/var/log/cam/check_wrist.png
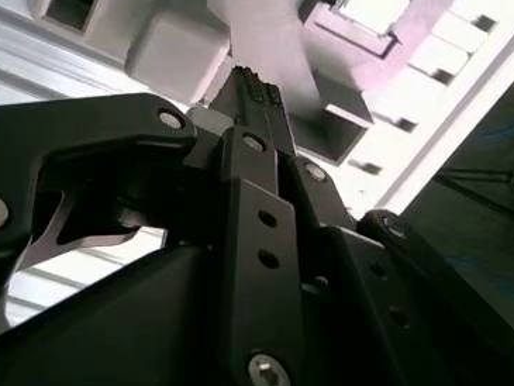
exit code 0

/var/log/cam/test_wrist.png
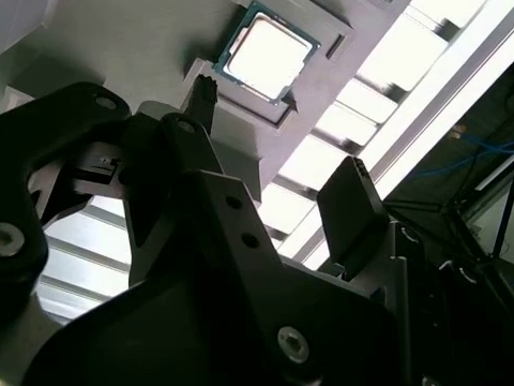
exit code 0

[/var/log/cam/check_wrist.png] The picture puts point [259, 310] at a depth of 7.7 centimetres.
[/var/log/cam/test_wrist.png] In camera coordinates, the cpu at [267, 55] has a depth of 19.4 centimetres.
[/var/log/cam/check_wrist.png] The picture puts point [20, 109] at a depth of 9.3 centimetres.
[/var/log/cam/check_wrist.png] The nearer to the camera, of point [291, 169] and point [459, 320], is point [459, 320].
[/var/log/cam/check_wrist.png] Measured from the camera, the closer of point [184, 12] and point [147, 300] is point [147, 300].
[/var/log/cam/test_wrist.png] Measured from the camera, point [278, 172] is 25.3 centimetres away.
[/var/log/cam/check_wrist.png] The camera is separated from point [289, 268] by 8.9 centimetres.
